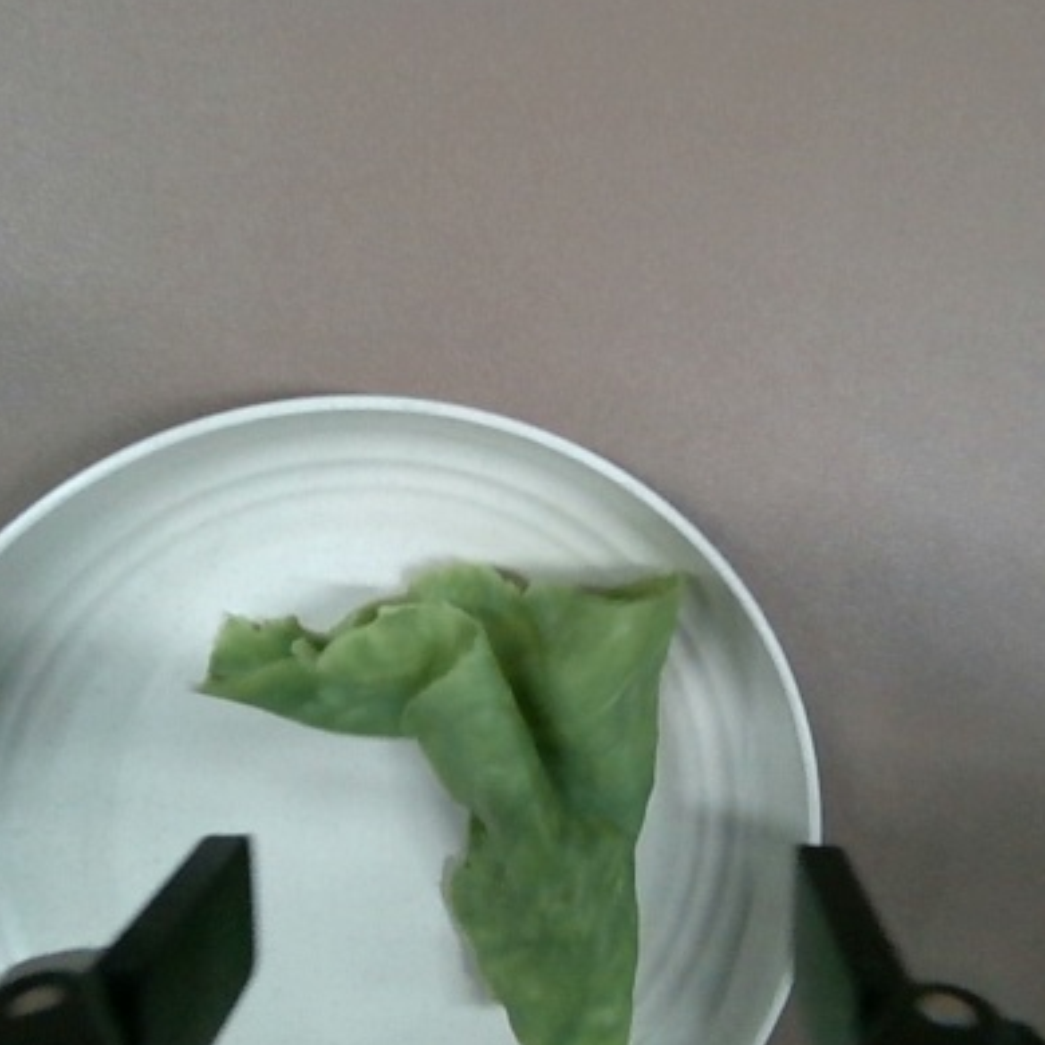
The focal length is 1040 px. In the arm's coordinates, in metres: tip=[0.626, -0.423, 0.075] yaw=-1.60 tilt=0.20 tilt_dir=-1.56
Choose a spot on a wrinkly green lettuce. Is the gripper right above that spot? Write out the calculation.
Wrinkly green lettuce: pixel (523, 681)
Going straight down, the gripper lands at: (492, 795)
Gap right in the picture: about 0.007 m
Gap up in the picture: about 0.023 m
Picture right, in the arm's axes = (cos(yaw), sin(yaw)) = (cos(-1.60), sin(-1.60)) = (-0.029, -1.000)
Picture up, in the arm's axes = (-sin(yaw), cos(yaw)) = (1.000, -0.029)
Move = gap right * picture right + gap up * picture up = 0.007 * (-0.029, -1.000) + 0.023 * (1.000, -0.029) = (0.023, -0.008) m
Goal = tip + move = (0.626, -0.423) + (0.023, -0.008) = (0.649, -0.431) m
Distance to move = sqrt(0.023^2 + (-0.008)^2) = 0.024 m
Lined up (within 0.02 m)? 0.024 >= 0.02, so no
